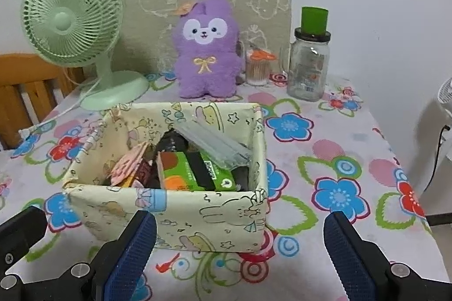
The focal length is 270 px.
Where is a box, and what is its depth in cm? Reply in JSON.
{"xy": [193, 220], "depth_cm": 23.2}
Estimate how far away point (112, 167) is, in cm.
31.4
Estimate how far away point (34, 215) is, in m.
0.106
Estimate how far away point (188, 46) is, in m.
0.514
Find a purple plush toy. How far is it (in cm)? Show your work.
Position in the image: (208, 66)
Edges: (177, 50), (236, 46)
Apparent size = √((236 − 177)² + (50 − 46)²) = 59 px
True size ≈ 12.1 cm
Distance from the camera = focal length × true size / apparent size = 270 × 12.1 / 59 = 55.4 cm
